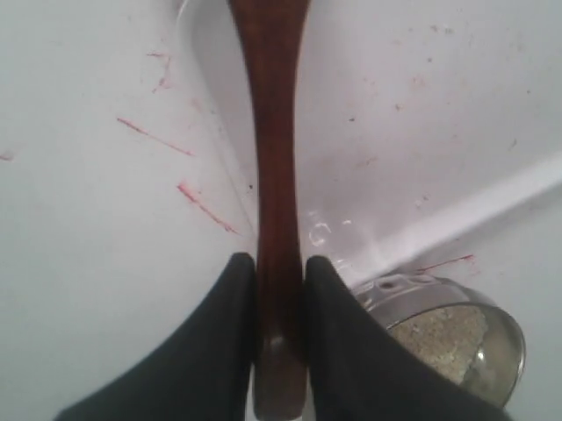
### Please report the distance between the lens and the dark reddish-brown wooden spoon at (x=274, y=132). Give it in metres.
About 0.092m.

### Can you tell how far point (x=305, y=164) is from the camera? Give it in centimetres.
It's roughly 24.7cm from the lens.

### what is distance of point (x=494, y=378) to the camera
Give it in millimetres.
Depth: 285mm.

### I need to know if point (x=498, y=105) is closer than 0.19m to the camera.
no

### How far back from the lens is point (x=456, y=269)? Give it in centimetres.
Roughly 31.4cm.

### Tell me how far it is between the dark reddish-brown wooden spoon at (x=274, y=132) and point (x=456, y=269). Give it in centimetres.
Looks like 26.5cm.

